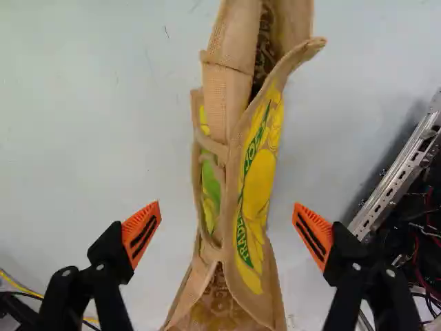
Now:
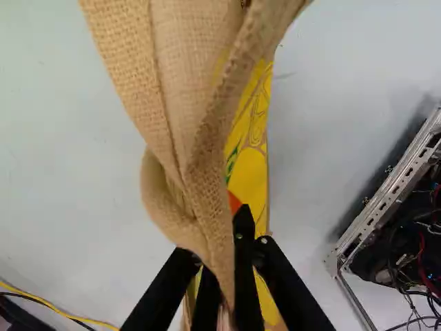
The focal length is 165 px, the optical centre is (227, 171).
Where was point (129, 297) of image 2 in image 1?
[135, 296]
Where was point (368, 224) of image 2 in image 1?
[364, 226]
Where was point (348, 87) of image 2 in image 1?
[341, 95]
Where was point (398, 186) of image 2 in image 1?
[392, 189]
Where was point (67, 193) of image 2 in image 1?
[79, 195]
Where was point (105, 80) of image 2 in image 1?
[115, 91]
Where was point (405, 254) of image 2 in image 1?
[400, 255]
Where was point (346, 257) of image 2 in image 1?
hidden
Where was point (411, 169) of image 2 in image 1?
[404, 172]
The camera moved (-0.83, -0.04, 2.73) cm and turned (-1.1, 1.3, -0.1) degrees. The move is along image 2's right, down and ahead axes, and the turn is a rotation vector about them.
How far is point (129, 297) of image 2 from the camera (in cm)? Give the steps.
In image 1: (135, 296)
Lens distortion: small
Without the rotation = (135, 296) rotated by (1.1, -1.3, 0.1) degrees = (131, 292)
Shift in y = 292 - 297 = -5 px, too small to triangulate
Depth by eye ~ 64.8 cm
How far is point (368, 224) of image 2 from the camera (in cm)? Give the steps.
In image 1: (364, 226)
Lens distortion: small
Without the rotation = (364, 226) rotated by (1.1, -1.3, 0.1) degrees = (357, 222)
Shift in x = 357 - 368 = -11 px
Pixels from centre = 357 - 227 = 130 px
Depth = (focal length * move right - pixels from centre * move ahead) / shift = (165 * (-0.83) - 130 * 2.73) / (-11) = (-136.95 - 354.9) / (-11) = -491.85 / (-11) = 44.7 cm
